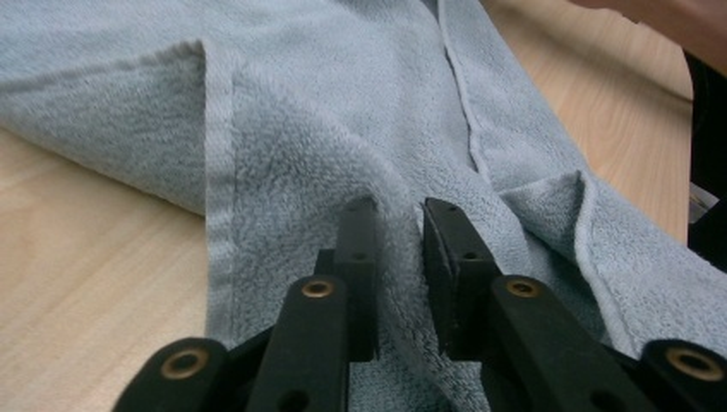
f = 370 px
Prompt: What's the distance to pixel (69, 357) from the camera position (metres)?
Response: 0.115m

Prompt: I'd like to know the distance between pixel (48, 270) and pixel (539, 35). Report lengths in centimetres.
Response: 37.8cm

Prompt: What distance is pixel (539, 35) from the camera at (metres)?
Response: 0.332m

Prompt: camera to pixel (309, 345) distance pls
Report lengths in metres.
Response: 0.056m

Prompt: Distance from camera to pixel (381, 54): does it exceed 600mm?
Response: nope

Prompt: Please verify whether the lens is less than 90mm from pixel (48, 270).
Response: nope

